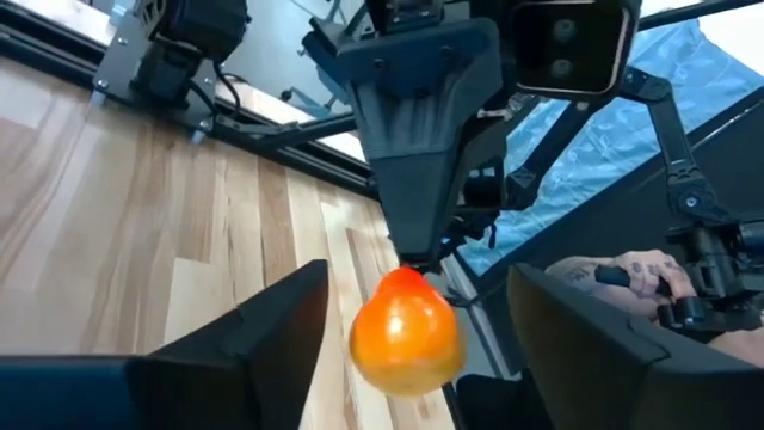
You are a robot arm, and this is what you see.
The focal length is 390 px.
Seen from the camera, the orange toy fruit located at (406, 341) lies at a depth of 103mm.
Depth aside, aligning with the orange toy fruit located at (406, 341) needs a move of 4mm to the left and 11mm down.
